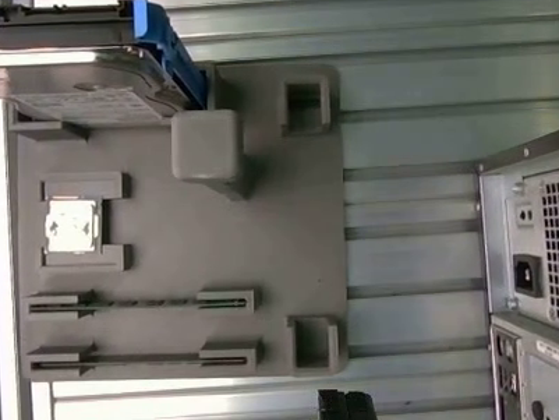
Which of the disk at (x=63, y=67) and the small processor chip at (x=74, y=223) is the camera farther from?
Farther: the small processor chip
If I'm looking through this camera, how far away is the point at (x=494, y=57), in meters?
The point at (x=494, y=57) sits about 0.373 m away.
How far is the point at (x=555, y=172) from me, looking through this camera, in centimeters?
That's 28.5 cm.
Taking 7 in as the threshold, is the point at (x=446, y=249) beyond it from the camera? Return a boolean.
true
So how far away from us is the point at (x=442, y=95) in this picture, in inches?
Roughly 14.7 in.
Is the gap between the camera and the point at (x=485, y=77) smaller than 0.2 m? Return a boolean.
false
